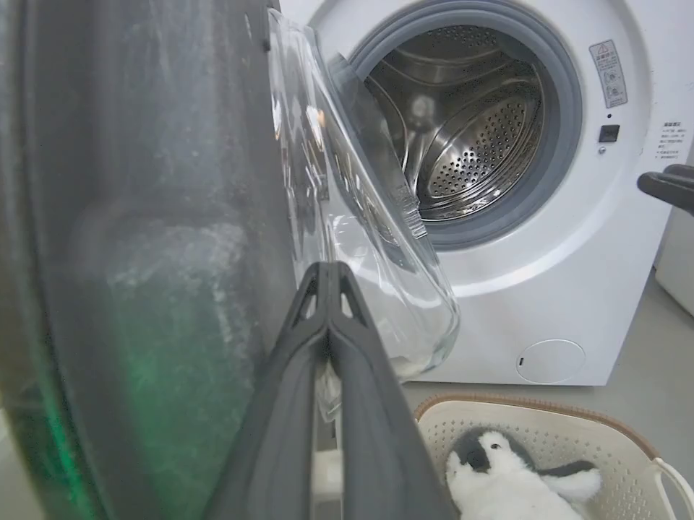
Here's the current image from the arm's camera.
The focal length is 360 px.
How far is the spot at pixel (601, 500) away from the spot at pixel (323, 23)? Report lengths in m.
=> That's roughly 0.709 m.
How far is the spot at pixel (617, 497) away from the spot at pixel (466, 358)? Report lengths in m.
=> That's roughly 0.274 m.
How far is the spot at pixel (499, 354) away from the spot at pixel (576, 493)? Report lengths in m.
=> That's roughly 0.229 m.
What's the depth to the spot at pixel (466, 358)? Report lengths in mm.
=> Close to 652 mm.
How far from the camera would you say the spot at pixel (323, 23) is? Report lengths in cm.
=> That's 42.7 cm.
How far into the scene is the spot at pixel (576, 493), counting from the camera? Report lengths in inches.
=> It's 17.7 in away.
